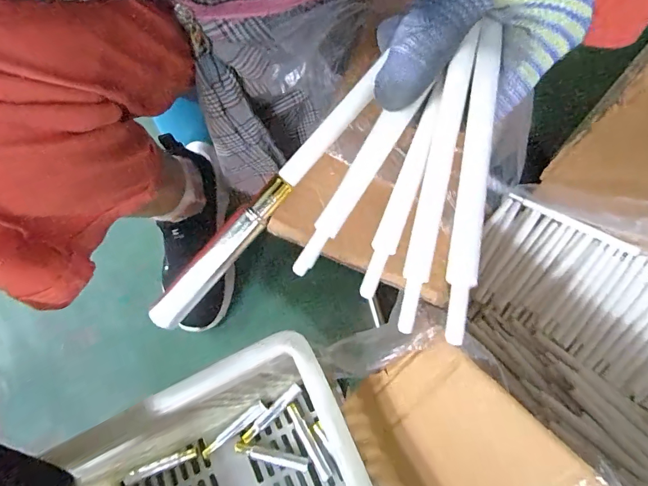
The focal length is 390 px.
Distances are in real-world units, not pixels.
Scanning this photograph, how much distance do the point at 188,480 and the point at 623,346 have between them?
1.716 feet

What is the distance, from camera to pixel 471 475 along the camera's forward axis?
248 millimetres

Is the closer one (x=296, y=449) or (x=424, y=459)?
(x=424, y=459)

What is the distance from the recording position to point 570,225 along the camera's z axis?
50.5cm

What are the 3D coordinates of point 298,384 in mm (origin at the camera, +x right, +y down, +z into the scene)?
(-32, 173, 479)

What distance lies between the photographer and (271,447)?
0.473m

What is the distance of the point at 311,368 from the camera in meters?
0.249

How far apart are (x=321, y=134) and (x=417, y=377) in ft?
0.563

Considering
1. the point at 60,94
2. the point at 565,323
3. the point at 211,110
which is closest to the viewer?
the point at 60,94

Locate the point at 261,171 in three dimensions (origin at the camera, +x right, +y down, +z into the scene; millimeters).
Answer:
(-80, -91, 491)

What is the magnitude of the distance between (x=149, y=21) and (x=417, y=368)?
0.950ft

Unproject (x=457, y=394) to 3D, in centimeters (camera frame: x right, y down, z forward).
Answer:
(8.3, 9.5, 24.8)

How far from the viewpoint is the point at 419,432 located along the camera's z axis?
262 millimetres

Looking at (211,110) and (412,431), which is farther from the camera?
(211,110)

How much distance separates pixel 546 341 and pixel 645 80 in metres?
0.273

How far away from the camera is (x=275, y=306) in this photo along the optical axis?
54.1 cm

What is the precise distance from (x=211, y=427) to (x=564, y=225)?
0.508 metres

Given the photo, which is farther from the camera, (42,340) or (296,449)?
(42,340)

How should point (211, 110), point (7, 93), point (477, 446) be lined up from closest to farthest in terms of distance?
point (7, 93), point (477, 446), point (211, 110)

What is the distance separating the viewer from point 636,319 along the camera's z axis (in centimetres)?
45.4

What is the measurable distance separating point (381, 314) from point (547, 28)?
405 millimetres

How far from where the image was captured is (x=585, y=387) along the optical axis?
40.4 centimetres

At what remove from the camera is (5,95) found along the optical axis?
16.6 centimetres
